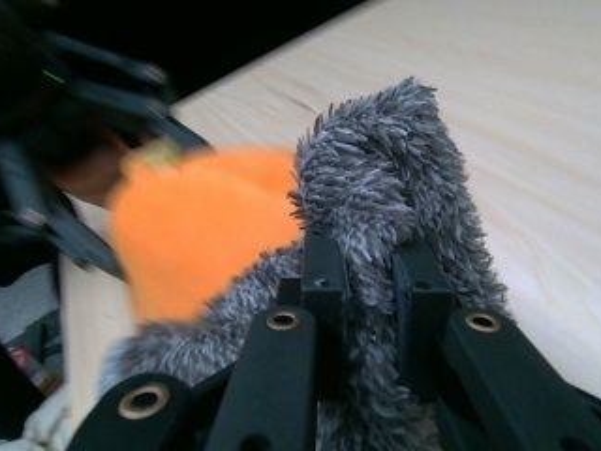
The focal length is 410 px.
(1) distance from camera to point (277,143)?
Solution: Point (277,143) is at a depth of 37.8 centimeters.
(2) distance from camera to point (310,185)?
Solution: Point (310,185) is at a depth of 9.1 centimeters.
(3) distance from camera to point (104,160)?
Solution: Point (104,160) is at a depth of 23.4 centimeters.
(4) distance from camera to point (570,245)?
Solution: Point (570,245) is at a depth of 20.0 centimeters.
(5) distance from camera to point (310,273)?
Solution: Point (310,273) is at a depth of 7.8 centimeters.
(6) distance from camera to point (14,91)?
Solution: Point (14,91) is at a depth of 19.9 centimeters.
